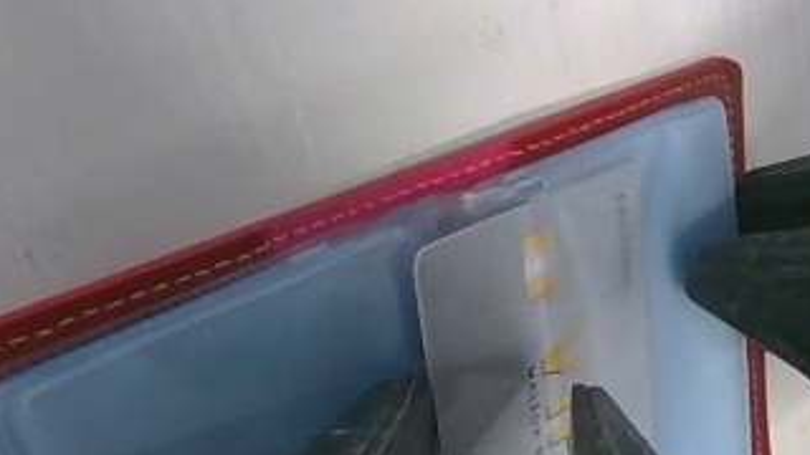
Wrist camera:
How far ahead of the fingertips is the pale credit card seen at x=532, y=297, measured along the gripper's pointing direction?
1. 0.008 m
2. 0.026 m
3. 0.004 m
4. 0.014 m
2
